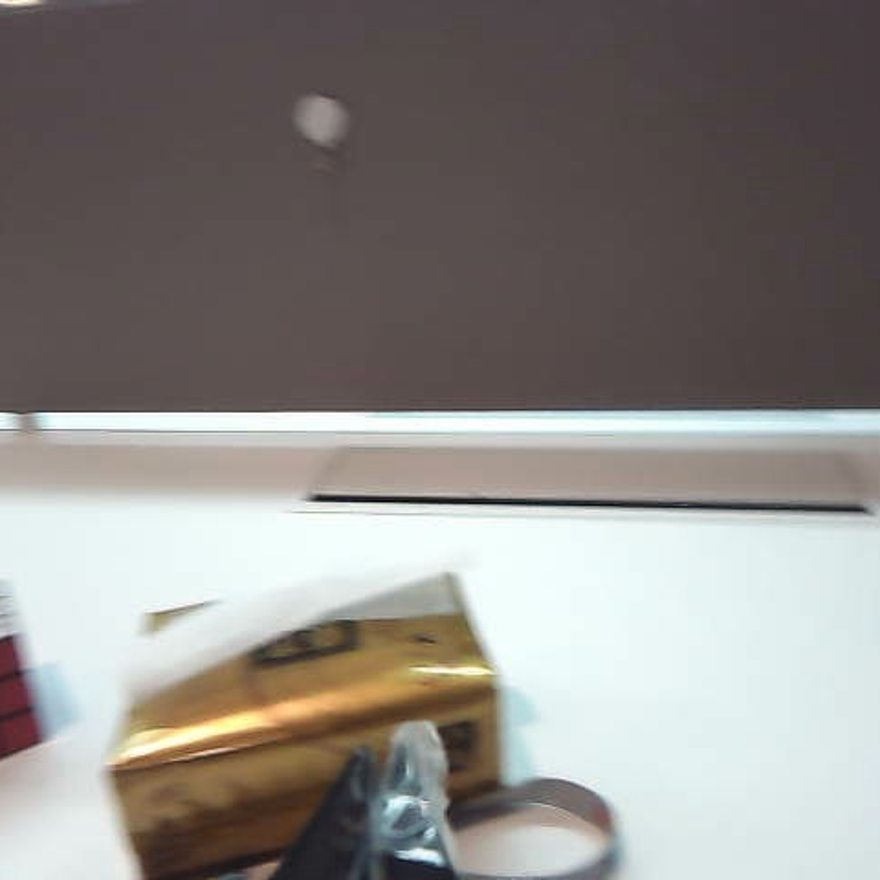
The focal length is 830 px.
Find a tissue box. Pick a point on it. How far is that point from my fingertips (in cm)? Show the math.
Where the fingertips would meet: at (385, 761), depth ≈ 9.6 cm
Tissue box: at (307, 717), depth ≈ 28.8 cm
Forward = object depth - fingertip depth = 28.8 - 9.6 = 19.2 cm
Right of the fingertips ≈ -4.5 cm
Down from the fingertips ≈ 6.0 cm
Distance = √(forward² + right² + down²) = √(19.2² + (-4.5)² + 6.0²) = 20.6 cm
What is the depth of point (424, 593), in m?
0.33
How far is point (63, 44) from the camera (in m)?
0.62
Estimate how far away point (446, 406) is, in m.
0.68
